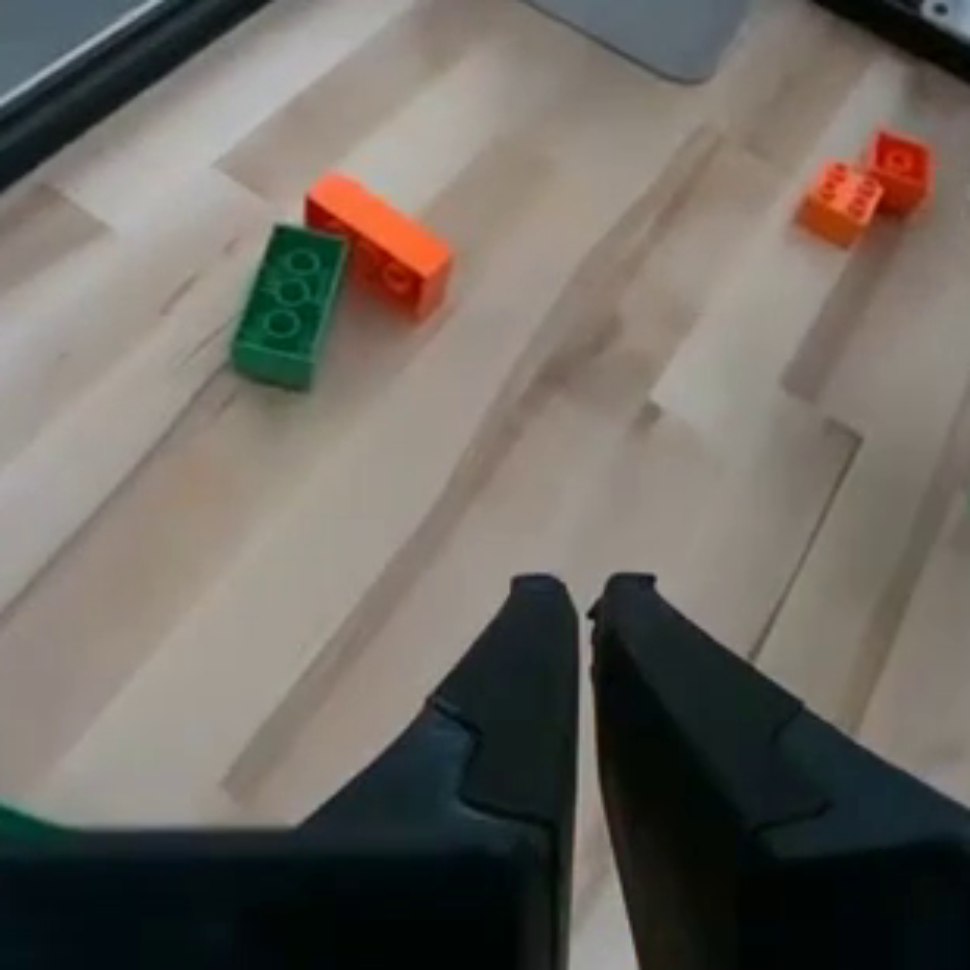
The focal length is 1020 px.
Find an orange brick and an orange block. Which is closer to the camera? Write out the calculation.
Orange brick: at (899, 154), depth ~ 50.9 cm
Orange block: at (398, 264), depth ~ 40.5 cm
Compare the depths: 40.5 < 50.9
Closer to the camera: orange block
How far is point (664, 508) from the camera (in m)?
0.401
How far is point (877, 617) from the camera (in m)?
0.393
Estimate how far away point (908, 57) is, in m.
0.593
